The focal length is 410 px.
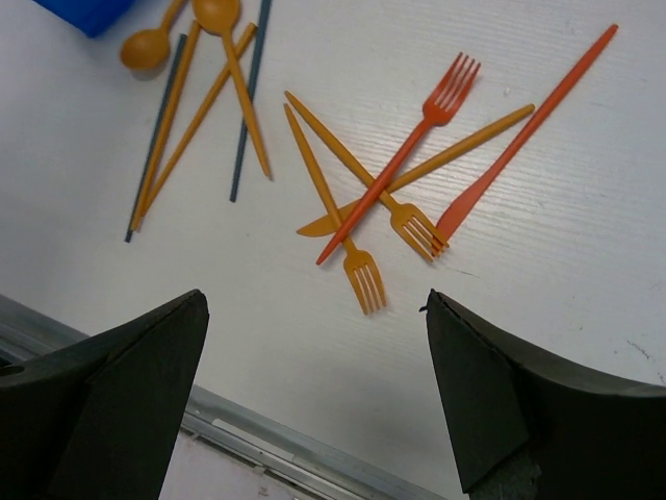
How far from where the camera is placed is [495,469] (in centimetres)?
8.7

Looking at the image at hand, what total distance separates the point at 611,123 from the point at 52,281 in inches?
18.96

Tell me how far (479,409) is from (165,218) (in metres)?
0.322

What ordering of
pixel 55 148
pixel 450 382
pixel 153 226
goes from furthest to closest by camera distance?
1. pixel 55 148
2. pixel 153 226
3. pixel 450 382

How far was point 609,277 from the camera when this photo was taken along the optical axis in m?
0.261

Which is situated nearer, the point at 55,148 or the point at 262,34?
the point at 262,34

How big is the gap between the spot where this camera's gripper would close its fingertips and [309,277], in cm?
16.7

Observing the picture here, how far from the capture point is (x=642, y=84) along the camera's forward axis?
0.850 ft

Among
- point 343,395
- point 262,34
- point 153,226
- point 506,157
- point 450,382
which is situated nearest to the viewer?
point 450,382

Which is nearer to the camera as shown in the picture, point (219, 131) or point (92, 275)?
point (219, 131)

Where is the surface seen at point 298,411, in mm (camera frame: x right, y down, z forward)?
(-27, 121, 317)

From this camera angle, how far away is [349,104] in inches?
12.26

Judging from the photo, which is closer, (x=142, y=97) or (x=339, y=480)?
(x=339, y=480)

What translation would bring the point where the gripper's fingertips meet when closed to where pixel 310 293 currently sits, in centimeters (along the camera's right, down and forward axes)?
(-1.1, 1.2, 16.6)

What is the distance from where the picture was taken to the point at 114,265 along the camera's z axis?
1.206 feet

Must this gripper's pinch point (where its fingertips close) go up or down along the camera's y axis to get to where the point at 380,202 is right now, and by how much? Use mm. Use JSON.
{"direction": "up", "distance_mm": 56}

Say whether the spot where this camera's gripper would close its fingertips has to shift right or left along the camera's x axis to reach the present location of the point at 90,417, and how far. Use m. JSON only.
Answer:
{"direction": "left", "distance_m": 0.041}

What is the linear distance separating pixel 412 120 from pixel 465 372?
233 millimetres

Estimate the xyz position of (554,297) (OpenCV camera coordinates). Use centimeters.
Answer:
(14.7, 2.7, 26.9)

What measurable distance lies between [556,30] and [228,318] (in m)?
0.319

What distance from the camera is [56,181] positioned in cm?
38.9

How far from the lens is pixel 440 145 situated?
0.958 feet

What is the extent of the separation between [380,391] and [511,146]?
0.196m

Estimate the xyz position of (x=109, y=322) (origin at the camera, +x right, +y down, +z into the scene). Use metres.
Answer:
(-0.203, 0.060, 0.368)

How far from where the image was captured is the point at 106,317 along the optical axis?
36.9 centimetres

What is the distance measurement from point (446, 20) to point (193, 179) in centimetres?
23.5

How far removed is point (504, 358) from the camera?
0.086m
